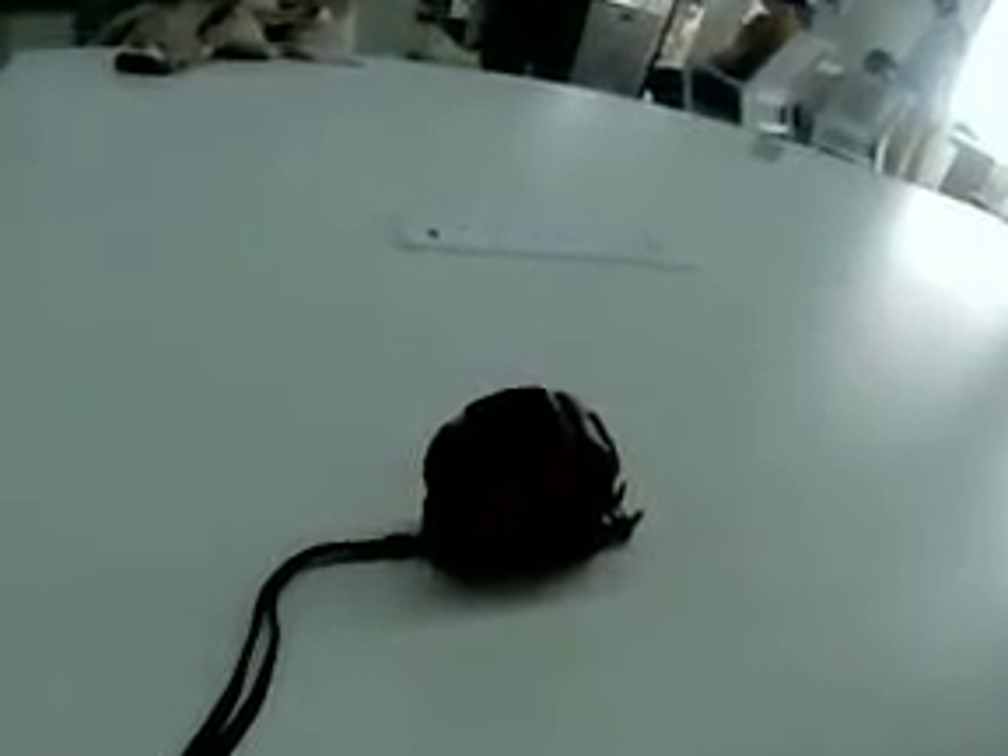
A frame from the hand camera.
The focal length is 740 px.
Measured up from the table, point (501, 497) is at 0.054 meters.
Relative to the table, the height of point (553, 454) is 0.077 meters.
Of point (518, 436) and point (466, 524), point (518, 436) is higher.
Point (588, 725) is 0.000 meters above the table.
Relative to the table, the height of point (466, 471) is 0.058 meters.
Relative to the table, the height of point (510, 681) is 0.000 meters.
